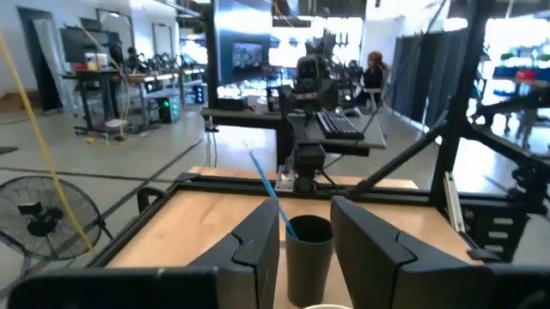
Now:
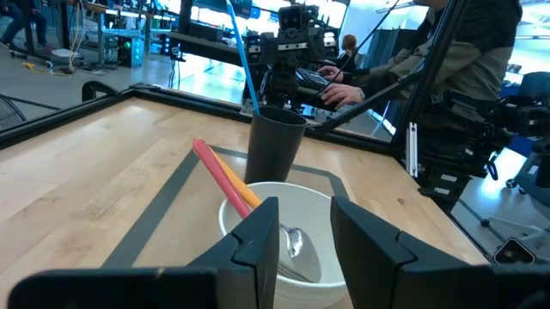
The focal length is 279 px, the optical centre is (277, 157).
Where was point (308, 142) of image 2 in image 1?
hidden
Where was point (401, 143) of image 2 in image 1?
[441, 194]
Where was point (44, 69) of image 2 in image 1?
[101, 141]
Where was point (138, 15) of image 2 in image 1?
[172, 75]
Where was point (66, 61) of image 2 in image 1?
[118, 129]
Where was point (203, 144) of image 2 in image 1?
hidden
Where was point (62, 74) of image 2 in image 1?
[116, 142]
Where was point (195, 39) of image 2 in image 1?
[224, 112]
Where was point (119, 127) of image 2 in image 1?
[171, 234]
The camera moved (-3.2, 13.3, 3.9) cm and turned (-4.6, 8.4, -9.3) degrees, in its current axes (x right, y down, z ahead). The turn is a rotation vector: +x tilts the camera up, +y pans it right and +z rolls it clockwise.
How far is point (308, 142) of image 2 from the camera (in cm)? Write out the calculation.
Same point in image 1: hidden, so can't triangulate
Estimated depth: about 71.6 cm
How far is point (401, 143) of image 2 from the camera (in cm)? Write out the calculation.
Same point in image 1: (441, 194)
Lens distortion: small
With the camera's turn undone = (441, 194) rotated by (4.6, -8.4, 9.3) degrees = (383, 190)
Shift in y = 190 - 143 = 47 px
Pixels from centre = 190 - 157 = 33 px
Depth = (focal length * move down - pixels from centre * move ahead) / shift = (279 * 13.3 - 33 * 3.9) / 47 = (3710.7 - 128.7) / 47 = 3582 / 47 = 76.2 cm
